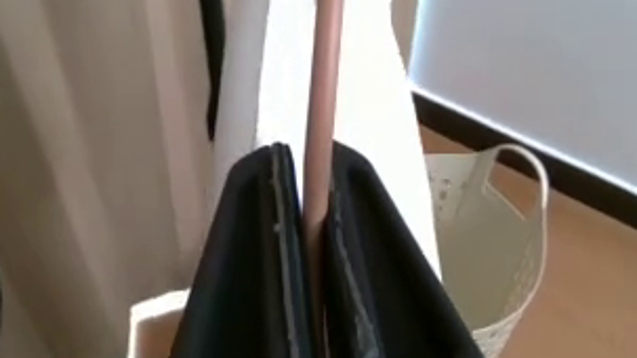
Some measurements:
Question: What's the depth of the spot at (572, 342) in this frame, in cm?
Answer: 133.0 cm

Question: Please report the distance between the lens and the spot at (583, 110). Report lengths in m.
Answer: 1.376 m

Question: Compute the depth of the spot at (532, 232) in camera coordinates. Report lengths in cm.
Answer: 110.0 cm

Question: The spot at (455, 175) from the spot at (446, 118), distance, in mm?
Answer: 401 mm

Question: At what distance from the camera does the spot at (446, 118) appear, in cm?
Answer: 158.8 cm

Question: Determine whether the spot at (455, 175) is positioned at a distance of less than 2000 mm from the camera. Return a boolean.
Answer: True

